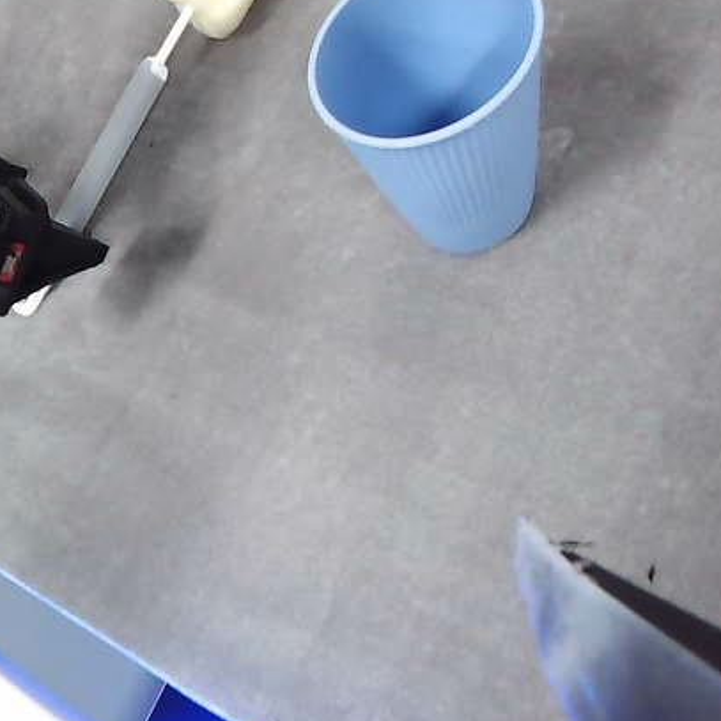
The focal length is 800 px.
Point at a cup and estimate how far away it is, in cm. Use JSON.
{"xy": [436, 108], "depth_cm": 35.3}
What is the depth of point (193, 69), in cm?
47.6
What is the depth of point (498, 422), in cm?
34.0
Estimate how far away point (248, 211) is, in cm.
42.8
